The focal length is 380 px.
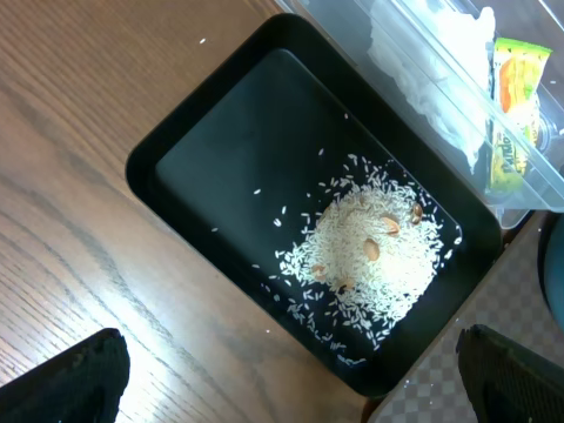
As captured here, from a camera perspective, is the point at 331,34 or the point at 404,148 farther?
the point at 404,148

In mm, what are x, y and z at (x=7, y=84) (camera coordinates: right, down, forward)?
(-209, -97, 294)

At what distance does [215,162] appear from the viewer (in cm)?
31.9

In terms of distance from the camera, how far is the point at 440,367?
1.139 ft

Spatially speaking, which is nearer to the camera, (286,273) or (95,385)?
(95,385)

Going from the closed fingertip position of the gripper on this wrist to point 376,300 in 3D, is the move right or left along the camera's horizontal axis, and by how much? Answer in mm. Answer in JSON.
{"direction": "right", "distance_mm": 83}

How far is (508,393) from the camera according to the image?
0.073 m

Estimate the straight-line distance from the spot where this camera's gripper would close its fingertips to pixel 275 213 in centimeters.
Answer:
23.3

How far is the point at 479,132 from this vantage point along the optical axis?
315mm

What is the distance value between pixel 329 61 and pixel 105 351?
0.286 metres

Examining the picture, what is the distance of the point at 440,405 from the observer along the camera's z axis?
345 millimetres

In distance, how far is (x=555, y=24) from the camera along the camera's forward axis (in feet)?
1.005

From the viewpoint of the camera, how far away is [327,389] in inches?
12.99

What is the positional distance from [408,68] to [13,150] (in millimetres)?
315

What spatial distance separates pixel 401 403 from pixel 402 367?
0.053m

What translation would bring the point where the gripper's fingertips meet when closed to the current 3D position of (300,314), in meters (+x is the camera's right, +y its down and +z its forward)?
(0.014, 0.054, 0.231)

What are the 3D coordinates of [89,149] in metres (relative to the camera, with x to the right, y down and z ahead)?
(-0.151, -0.049, 0.302)

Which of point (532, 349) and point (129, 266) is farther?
point (532, 349)

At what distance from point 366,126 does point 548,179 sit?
0.483 ft

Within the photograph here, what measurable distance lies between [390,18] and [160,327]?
294 millimetres

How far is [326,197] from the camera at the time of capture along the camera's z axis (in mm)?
334

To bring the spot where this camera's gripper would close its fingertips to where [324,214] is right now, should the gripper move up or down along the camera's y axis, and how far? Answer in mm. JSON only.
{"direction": "up", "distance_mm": 32}

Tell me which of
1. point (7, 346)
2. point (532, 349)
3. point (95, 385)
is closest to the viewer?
point (95, 385)

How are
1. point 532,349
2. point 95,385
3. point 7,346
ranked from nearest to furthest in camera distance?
point 95,385 → point 7,346 → point 532,349

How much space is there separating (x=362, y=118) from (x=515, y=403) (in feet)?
0.965

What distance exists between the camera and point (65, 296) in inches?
11.67

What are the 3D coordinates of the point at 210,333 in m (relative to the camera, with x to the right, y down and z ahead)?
(-0.058, 0.100, 0.315)
